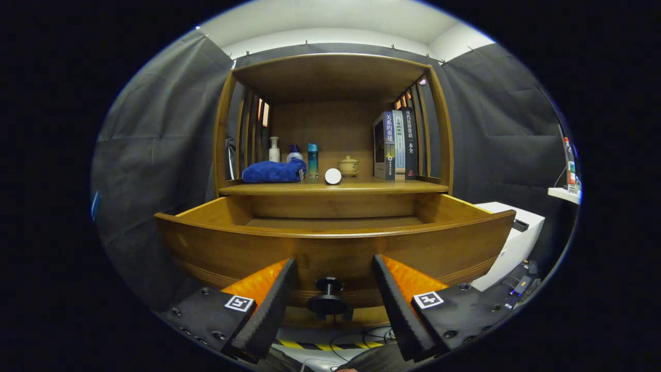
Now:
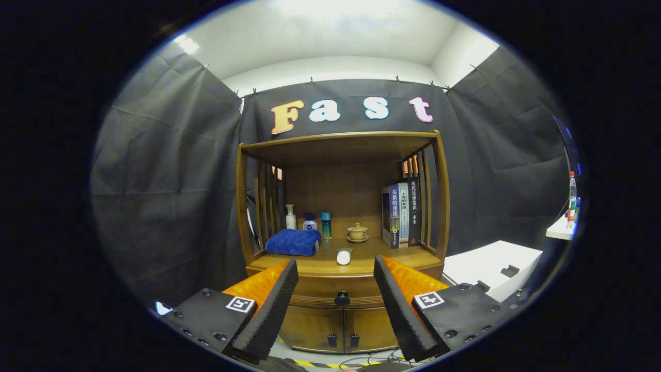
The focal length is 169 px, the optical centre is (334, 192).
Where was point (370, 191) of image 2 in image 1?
[361, 128]
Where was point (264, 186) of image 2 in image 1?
[248, 119]
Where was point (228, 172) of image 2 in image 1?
[213, 121]
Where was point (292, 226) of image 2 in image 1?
[275, 159]
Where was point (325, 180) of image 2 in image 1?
[313, 115]
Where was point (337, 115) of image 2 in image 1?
hidden
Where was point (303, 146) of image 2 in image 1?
[293, 69]
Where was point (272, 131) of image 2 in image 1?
hidden
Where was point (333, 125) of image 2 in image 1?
hidden
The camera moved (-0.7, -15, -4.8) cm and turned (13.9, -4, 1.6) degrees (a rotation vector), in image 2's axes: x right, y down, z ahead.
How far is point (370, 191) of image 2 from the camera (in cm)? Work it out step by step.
Same point in image 1: (361, 128)
Lens distortion: too large to triangulate
Depth by eye ≈ 77.7 cm
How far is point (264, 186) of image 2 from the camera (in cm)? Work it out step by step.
Same point in image 1: (248, 119)
Lens distortion: too large to triangulate
Depth by eye ≈ 61.7 cm
